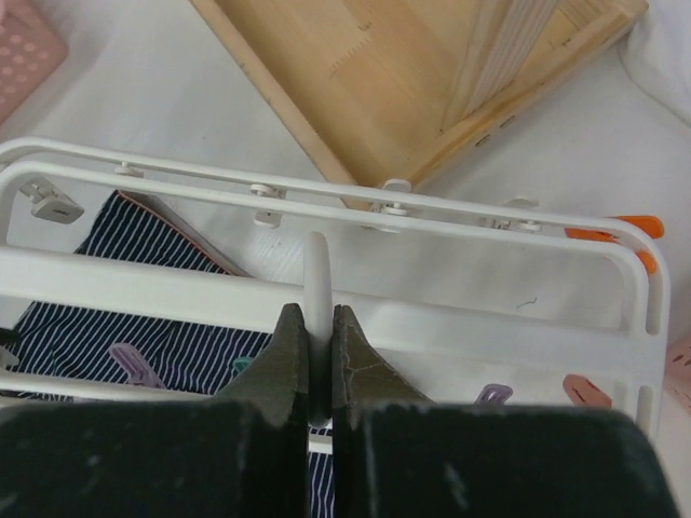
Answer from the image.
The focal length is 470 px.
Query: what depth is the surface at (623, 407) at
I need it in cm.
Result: Roughly 22.7 cm
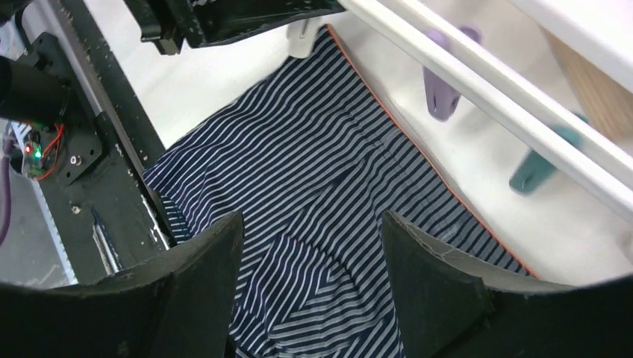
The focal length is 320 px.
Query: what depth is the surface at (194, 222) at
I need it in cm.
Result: Roughly 30.8 cm
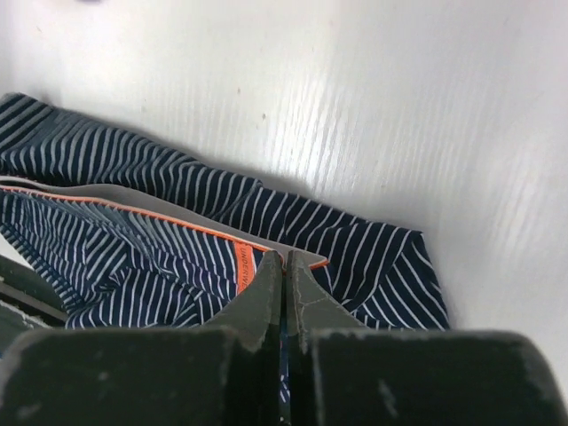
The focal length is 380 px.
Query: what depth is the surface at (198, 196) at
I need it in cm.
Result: Roughly 22.6 cm
